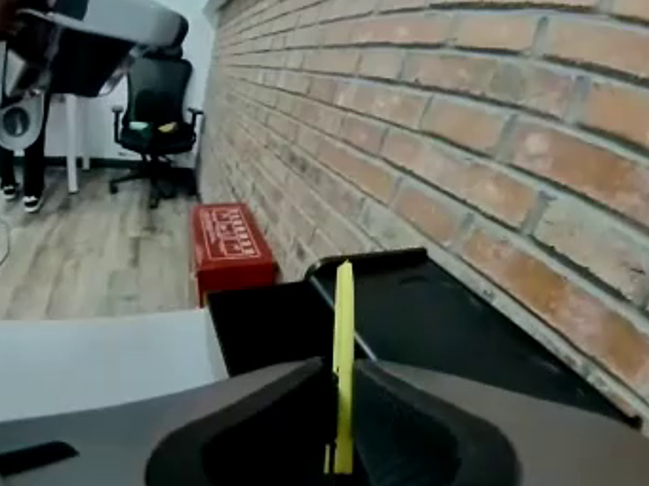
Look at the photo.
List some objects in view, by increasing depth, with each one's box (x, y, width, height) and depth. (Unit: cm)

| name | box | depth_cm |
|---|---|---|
| black tray | [207, 248, 432, 179] | 20.9 |
| red box | [192, 204, 86, 101] | 72.8 |
| black office chair | [108, 50, 96, 158] | 187.8 |

